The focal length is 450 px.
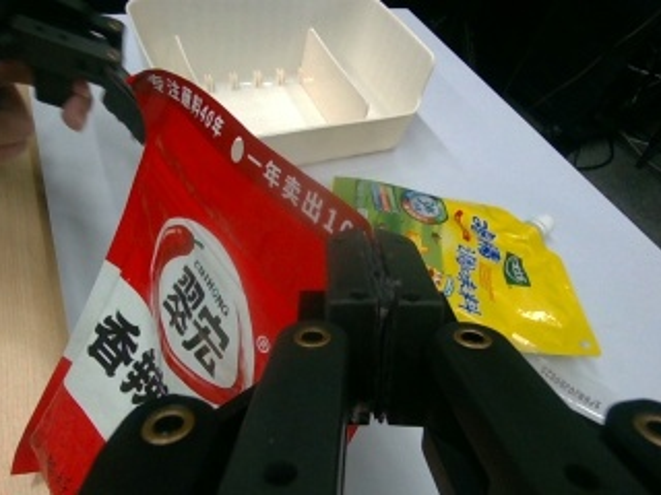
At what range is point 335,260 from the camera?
0.292 feet

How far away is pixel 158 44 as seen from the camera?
1.252 ft

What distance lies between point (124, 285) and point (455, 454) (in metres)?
0.177

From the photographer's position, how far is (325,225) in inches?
4.27

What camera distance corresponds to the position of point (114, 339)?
202 mm

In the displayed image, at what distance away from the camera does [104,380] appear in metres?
0.202

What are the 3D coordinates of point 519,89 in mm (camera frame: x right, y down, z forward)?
(629, -527, 1500)

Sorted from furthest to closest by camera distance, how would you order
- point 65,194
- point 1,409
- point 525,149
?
point 525,149, point 65,194, point 1,409

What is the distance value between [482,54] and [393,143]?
1.334m

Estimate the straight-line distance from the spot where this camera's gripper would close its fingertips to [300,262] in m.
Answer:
0.015

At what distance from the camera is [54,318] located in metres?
0.292

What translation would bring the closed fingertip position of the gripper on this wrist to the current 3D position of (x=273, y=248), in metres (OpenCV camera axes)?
(-0.023, -0.006, 0.014)

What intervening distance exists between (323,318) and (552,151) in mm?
495

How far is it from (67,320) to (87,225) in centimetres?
7.7

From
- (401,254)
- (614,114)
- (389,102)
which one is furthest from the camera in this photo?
(614,114)

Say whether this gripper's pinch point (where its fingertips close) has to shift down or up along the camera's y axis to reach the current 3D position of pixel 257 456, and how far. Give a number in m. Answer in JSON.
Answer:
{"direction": "down", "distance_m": 0.016}

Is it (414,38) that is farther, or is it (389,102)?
(389,102)

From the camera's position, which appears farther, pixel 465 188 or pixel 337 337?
pixel 465 188

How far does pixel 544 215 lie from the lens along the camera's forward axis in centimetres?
39.6

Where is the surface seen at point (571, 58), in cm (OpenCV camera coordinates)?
(72.0, -56.7, 135.0)

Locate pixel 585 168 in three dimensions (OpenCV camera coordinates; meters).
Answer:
(0.918, -0.287, 1.626)

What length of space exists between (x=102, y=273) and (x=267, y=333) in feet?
0.407

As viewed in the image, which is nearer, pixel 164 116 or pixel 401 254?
pixel 401 254

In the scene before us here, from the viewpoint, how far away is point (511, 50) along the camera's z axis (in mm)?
1452

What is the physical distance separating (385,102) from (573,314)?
0.848 ft

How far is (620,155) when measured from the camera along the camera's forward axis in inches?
68.14

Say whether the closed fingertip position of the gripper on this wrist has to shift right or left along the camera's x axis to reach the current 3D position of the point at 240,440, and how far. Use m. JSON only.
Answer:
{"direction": "left", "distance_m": 0.017}
